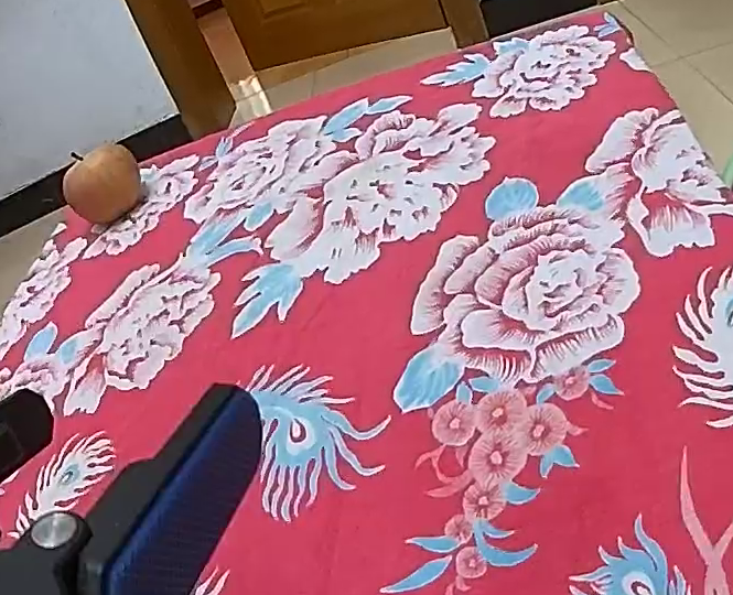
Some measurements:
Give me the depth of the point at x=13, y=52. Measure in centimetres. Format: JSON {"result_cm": 186.7}
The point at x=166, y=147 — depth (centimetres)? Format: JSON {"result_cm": 210.9}
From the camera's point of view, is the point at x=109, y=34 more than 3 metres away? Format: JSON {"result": false}
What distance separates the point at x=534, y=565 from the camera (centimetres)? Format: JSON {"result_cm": 21.9}
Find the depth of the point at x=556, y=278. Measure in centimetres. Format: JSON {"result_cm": 31.4}
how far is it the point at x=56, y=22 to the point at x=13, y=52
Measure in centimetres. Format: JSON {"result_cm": 19.5}
